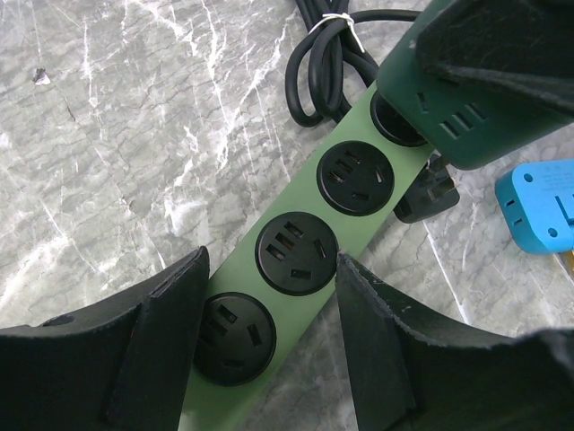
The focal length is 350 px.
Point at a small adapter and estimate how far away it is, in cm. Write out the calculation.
Pixel: (542, 202)
Edge pixels: (534, 162), (534, 253)
Span in the image = 253 − 162 = 91 px
True span ≈ 5.7 cm
Distance from the camera = focal length × true span / span in the image = 350 × 5.7 / 91 = 21.9 cm
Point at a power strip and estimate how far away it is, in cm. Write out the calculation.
Pixel: (356, 178)
Edge pixels: (246, 235), (329, 295)
Span in the image = √((329 − 246)² + (295 − 235)²) = 102 px
True span ≈ 4.5 cm
Distance from the camera = focal length × true span / span in the image = 350 × 4.5 / 102 = 15.4 cm
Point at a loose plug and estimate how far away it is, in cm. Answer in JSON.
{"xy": [429, 190], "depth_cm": 19.6}
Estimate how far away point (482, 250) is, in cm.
21.0
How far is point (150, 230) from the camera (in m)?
0.191
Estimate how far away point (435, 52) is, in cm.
10.3
